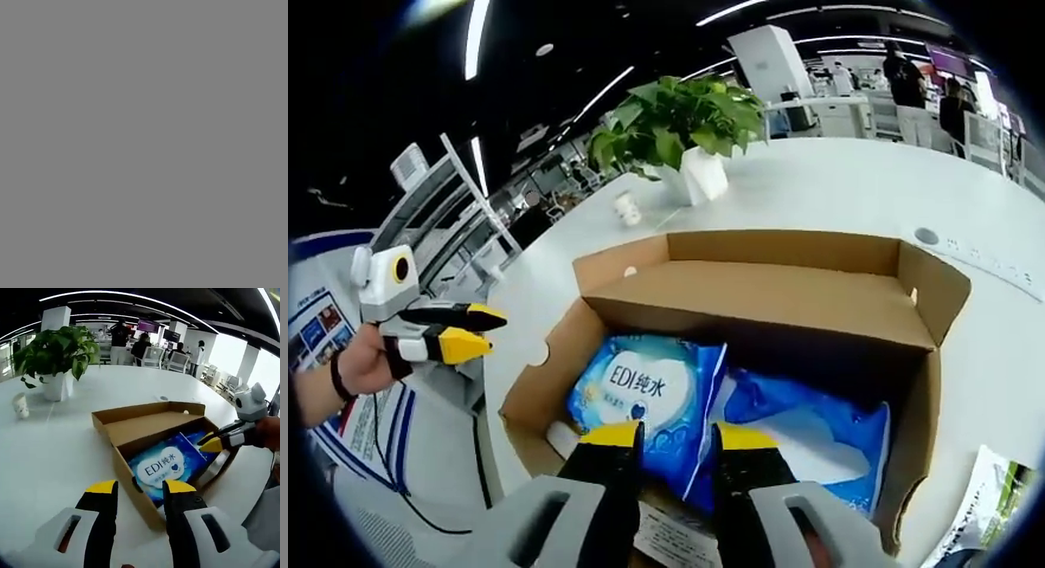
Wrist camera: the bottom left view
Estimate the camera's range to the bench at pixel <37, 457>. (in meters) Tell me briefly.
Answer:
From the lens, the bench at pixel <37, 457> is about 0.232 metres away.
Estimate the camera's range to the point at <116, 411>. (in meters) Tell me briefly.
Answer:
From the lens, the point at <116, 411> is about 0.354 metres away.
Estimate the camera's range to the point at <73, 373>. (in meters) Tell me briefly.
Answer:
From the lens, the point at <73, 373> is about 0.303 metres away.
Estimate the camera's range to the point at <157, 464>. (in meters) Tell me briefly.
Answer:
From the lens, the point at <157, 464> is about 0.244 metres away.
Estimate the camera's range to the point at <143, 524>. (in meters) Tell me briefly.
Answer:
From the lens, the point at <143, 524> is about 0.184 metres away.
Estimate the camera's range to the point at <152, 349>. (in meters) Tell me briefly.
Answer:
From the lens, the point at <152, 349> is about 2.305 metres away.
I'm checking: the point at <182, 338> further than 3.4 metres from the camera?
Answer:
Yes
